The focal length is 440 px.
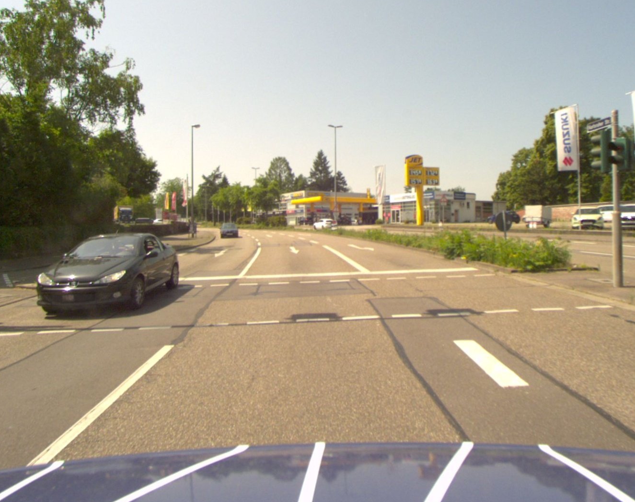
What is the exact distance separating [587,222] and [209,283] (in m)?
25.0

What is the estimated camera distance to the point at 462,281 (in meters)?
11.0

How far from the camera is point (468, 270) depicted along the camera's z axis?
1301 centimetres

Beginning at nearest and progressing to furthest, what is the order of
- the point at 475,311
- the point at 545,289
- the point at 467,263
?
the point at 475,311 < the point at 545,289 < the point at 467,263

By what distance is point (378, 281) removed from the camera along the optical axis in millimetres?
11344

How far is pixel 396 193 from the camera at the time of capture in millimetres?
68642

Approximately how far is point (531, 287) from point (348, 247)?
14.4 metres

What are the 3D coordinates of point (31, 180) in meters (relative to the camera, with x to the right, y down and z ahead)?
(-12.47, -3.12, 19.04)

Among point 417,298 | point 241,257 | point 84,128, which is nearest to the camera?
point 417,298

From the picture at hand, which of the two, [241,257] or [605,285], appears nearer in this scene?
[605,285]

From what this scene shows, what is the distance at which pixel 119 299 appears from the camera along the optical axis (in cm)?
752

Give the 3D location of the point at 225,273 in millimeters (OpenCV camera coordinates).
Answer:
(-2944, 686, 14238)

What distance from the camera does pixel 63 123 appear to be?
74.6ft

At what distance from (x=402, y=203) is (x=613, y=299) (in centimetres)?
6135

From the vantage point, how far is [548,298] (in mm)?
8402

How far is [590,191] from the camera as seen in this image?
65.2 meters

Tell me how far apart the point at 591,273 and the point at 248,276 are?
920cm

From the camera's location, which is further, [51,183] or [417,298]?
[51,183]

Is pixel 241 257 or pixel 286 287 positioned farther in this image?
pixel 241 257

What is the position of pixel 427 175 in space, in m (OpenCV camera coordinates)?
(12.49, -8.59, 48.78)

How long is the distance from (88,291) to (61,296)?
16.8 inches

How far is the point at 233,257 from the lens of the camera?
19.9m

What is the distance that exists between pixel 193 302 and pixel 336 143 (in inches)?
1344
